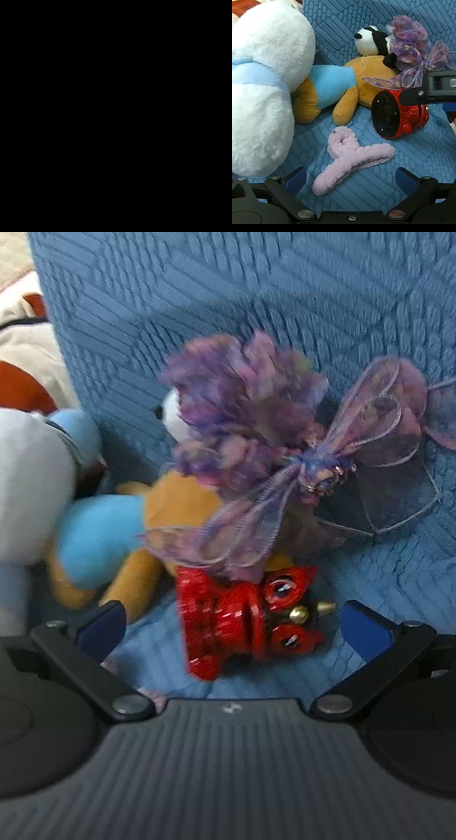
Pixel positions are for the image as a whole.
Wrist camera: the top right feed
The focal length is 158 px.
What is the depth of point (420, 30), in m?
0.202
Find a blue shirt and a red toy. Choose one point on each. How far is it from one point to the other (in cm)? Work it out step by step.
Blue shirt: at (332, 87), depth ≈ 22.3 cm
Red toy: at (394, 116), depth ≈ 21.9 cm
Difference across the image ≈ 10.0 cm
Depth difference = 22.3 − 21.9 = 0.4 cm
Straight-line distance = √(difference across the image² + depth difference²) = √(10.0² + 0.4²) = 10.0 cm
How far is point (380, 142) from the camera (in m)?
0.244
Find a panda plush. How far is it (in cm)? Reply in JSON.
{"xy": [373, 41], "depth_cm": 25.5}
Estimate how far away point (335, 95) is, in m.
0.233
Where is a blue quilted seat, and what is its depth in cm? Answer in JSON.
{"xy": [426, 158], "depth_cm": 23.7}
